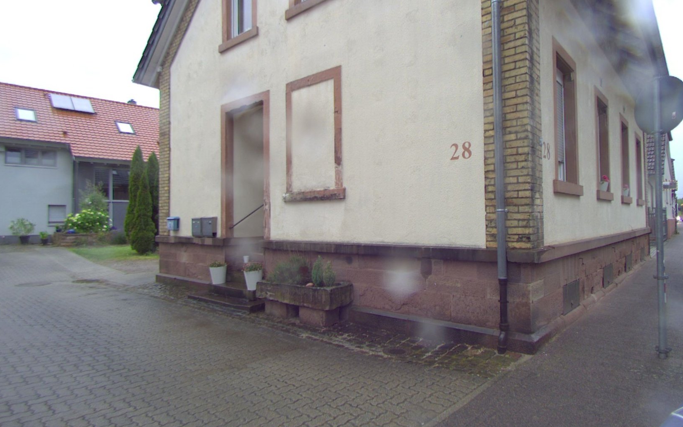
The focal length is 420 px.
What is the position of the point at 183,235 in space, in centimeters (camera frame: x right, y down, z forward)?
(-374, 49, 1000)

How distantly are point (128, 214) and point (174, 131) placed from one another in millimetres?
8772

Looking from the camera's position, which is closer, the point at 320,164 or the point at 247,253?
the point at 320,164

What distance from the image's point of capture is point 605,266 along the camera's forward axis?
750 centimetres

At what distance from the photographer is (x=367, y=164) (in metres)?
6.26

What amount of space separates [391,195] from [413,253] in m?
0.92

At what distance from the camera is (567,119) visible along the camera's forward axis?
6.47 m

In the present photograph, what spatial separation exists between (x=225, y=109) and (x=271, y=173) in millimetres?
2016

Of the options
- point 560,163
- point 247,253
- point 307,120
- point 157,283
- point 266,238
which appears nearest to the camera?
point 560,163

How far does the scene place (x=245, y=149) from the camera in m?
9.24

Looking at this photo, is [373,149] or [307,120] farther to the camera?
[307,120]

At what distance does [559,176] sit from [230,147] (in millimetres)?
6321

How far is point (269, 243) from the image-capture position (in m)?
7.62

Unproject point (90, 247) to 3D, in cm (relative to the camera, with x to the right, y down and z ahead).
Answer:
(-1183, 153, 1993)

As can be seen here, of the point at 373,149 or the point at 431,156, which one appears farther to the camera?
the point at 373,149

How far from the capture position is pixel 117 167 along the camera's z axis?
26595 mm

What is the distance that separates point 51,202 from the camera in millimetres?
25026

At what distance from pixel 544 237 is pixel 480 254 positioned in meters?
0.76

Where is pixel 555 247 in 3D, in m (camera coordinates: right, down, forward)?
(2.61, 0.39, 5.04)

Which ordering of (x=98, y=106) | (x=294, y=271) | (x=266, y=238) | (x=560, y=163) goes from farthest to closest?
(x=98, y=106) > (x=266, y=238) > (x=294, y=271) > (x=560, y=163)

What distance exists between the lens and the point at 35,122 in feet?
83.4

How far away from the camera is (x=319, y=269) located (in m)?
6.41

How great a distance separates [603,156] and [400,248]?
5.64 meters
